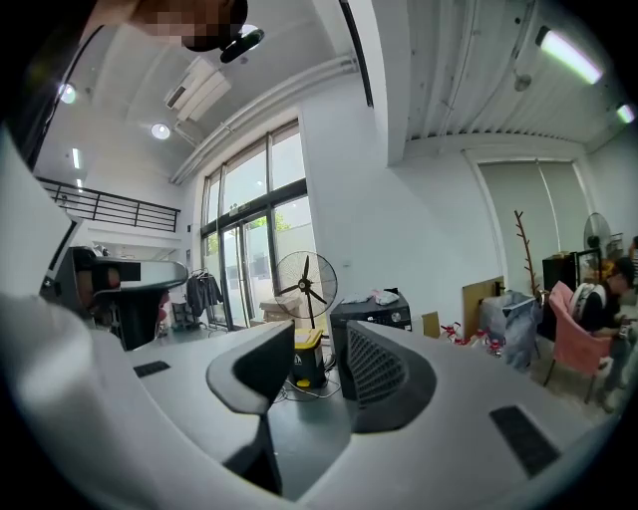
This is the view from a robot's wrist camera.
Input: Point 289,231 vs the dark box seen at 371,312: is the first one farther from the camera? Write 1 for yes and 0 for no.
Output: 1
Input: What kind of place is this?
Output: A large indoor room with white walls
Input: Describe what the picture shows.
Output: A fisheye view of a white, high-ceilinged room with gripper jaws in the foreground, a black standing fan by tall windows, a bin with a yellow rim, and a person seated in a pink chair on the right.
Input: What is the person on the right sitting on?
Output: A pink chair
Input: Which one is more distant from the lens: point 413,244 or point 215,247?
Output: point 215,247
